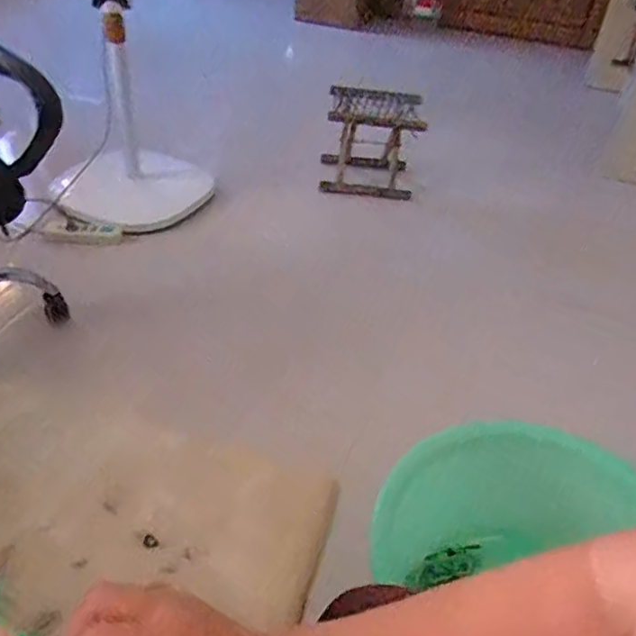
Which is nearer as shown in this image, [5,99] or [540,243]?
[540,243]

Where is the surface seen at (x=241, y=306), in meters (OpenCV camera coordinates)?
(-0.262, -0.039, 2.074)

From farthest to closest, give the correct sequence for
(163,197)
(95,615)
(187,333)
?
(187,333), (163,197), (95,615)

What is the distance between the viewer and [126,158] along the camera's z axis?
1.647m

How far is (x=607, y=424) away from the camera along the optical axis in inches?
33.25

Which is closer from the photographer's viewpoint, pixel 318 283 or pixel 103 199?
pixel 103 199

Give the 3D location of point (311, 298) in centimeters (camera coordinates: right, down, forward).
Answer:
(-2.3, -6.7, 207.8)

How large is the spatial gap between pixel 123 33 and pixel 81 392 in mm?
835

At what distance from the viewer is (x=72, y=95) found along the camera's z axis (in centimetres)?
157.2

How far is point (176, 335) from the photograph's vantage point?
1.995m

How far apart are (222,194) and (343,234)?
1.336 feet

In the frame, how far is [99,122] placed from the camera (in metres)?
1.592

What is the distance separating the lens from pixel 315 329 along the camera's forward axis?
2091mm

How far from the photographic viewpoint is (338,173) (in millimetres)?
1868

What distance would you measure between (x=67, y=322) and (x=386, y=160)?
1.045m

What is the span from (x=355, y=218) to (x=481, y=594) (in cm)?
163.9

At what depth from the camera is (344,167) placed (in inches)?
73.14

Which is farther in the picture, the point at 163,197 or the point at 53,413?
the point at 163,197

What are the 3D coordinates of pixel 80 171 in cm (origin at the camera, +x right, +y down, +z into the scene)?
(-67.3, -41.5, 171.4)

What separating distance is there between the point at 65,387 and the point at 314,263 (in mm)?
926

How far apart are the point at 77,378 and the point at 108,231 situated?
1.231ft

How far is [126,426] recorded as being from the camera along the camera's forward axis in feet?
4.744

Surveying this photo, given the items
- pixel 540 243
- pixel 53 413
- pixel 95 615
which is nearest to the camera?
pixel 95 615
